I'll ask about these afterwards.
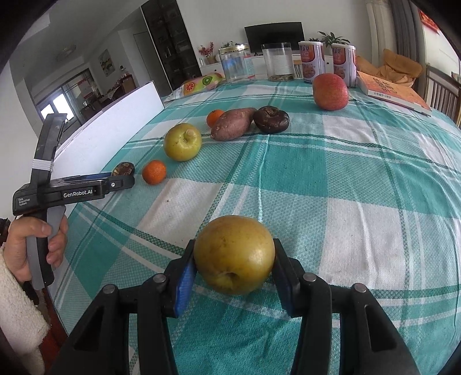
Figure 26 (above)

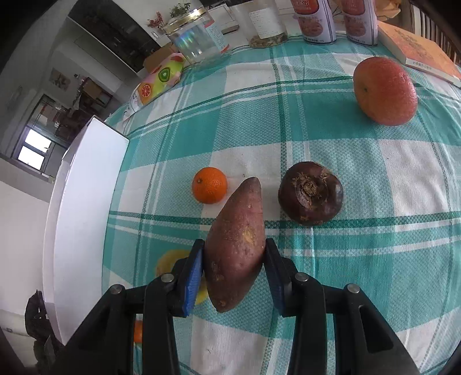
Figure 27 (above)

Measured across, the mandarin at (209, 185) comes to 1.3 inches.
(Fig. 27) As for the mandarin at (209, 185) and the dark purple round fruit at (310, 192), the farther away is the mandarin.
